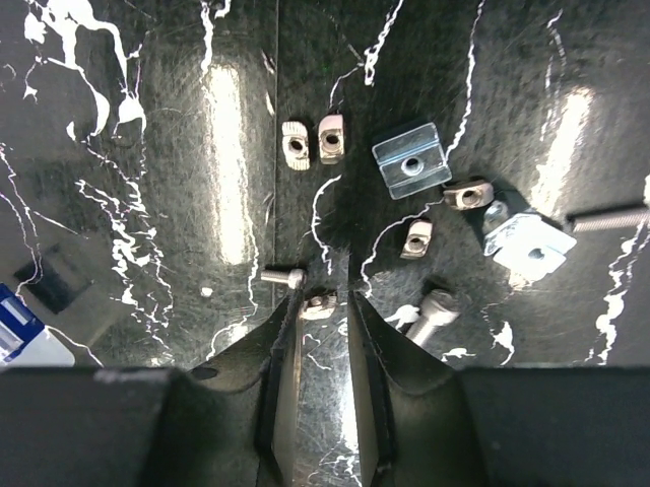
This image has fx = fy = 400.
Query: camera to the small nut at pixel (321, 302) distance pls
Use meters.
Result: About 0.159 meters
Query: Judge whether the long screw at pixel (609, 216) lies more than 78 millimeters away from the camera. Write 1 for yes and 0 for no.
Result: 1
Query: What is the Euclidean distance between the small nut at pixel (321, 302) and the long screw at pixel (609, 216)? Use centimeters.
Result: About 10.6 centimeters
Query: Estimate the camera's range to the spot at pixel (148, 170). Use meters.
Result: About 0.140 meters
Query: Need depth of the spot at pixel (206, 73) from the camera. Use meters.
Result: About 0.122 meters
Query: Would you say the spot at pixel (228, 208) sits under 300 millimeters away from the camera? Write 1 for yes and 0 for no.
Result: 1
